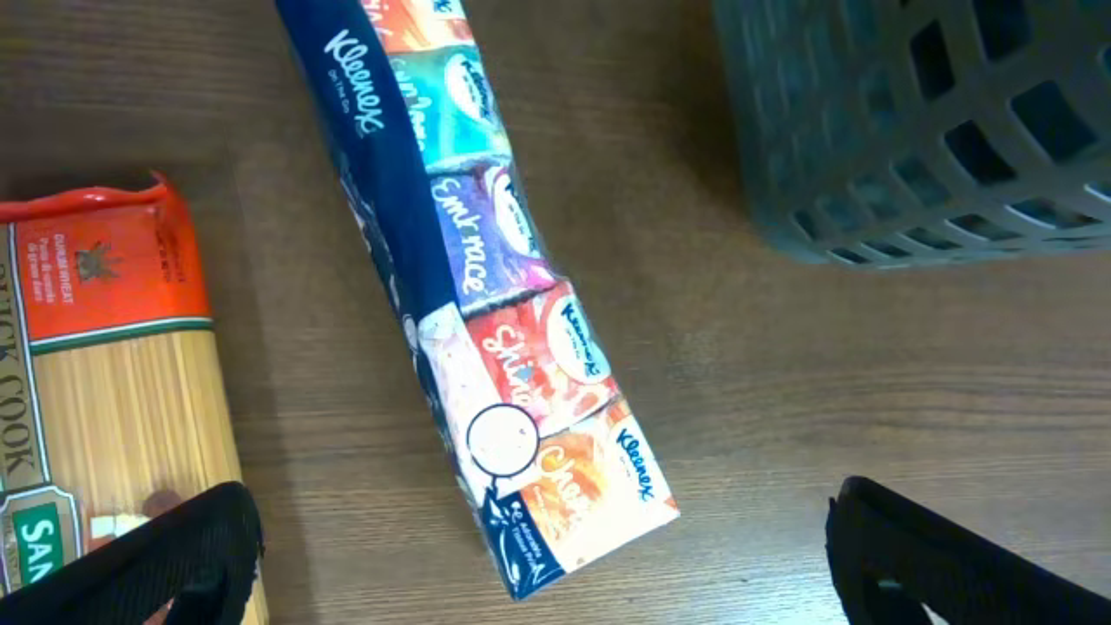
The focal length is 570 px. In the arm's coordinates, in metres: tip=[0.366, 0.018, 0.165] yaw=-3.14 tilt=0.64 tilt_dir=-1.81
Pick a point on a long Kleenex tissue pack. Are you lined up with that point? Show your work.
Long Kleenex tissue pack: at (558, 469)
Spot straight below the gripper: (498, 456)
Offset right in the picture ~ 0.022 m
Offset up in the picture ~ -0.005 m
Picture right, in the arm's axes = (cos(yaw), sin(yaw)) = (cos(-3.14), sin(-3.14)) = (-1.000, -0.002)
Picture up, in the arm's axes = (-sin(yaw), cos(yaw)) = (0.002, -1.000)
Move = offset right * picture right + offset up * picture up = 0.022 * (-1.000, -0.002) + (-0.005) * (0.002, -1.000) = (-0.022, 0.005) m
New position = tip + move = (0.366, 0.018) + (-0.022, 0.005) = (0.344, 0.023) m
Length of the move = sqrt((-0.022)**2 + 0.005**2) = 0.023 m
Lined up (within 0.02 m)? 0.023 >= 0.02, so no
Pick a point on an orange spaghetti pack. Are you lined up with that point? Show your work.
Orange spaghetti pack: at (117, 445)
Spot straight below the gripper: (498, 456)
Offset right in the picture ~ -0.142 m
Offset up in the picture ~ 0.001 m
Picture right, in the arm's axes = (cos(yaw), sin(yaw)) = (cos(-3.14), sin(-3.14)) = (-1.000, -0.002)
Picture up, in the arm's axes = (-sin(yaw), cos(yaw)) = (0.002, -1.000)
Move = offset right * picture right + offset up * picture up = -0.142 * (-1.000, -0.002) + 0.001 * (0.002, -1.000) = (0.142, -0.001) m
New position = tip + move = (0.366, 0.018) + (0.142, -0.001) = (0.508, 0.017) m
Length of the move = sqrt(0.142**2 + (-0.001)**2) = 0.142 m
Lined up (within 0.02 m)? 0.142 >= 0.02, so no
